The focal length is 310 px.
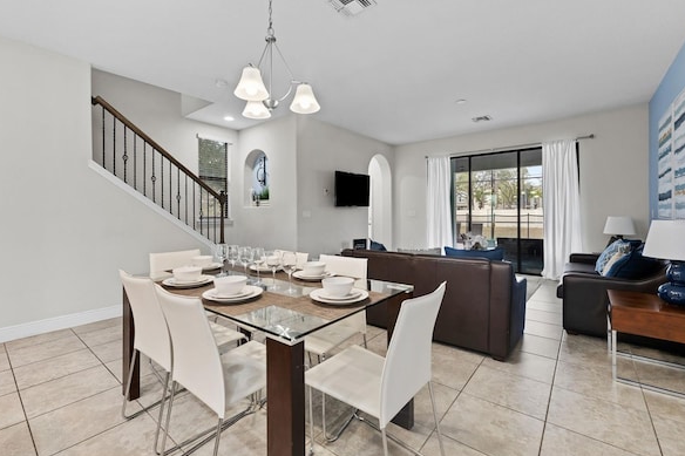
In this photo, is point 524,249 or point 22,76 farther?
point 524,249

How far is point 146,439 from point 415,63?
12.5ft

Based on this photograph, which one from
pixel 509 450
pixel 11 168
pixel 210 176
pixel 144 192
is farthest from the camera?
pixel 210 176

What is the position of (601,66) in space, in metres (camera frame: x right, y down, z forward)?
(2.84, -1.78, 3.36)

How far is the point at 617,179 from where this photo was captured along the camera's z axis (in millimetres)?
4888

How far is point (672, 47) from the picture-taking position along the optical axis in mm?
2979

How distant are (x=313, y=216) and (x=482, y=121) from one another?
3.38 metres

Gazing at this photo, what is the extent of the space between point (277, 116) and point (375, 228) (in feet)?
12.2

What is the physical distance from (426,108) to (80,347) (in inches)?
199

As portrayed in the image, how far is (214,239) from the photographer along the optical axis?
17.5ft

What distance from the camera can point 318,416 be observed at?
6.19 feet

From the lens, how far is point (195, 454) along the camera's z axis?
1592 mm

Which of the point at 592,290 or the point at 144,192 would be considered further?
the point at 144,192

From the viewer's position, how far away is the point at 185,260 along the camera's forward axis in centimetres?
254

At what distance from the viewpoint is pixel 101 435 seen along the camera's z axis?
1.71 meters

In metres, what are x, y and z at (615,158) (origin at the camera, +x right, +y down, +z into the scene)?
(4.32, -1.10, 4.88)

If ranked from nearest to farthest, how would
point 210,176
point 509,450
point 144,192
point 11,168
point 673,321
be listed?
point 509,450
point 673,321
point 11,168
point 144,192
point 210,176

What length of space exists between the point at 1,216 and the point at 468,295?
4305mm

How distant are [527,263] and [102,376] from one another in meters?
6.49

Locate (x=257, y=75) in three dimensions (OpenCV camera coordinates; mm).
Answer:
(-580, -1044, 2077)

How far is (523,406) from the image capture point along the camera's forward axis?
6.45 feet

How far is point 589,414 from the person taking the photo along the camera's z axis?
1.88 m

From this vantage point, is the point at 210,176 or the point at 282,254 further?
the point at 210,176
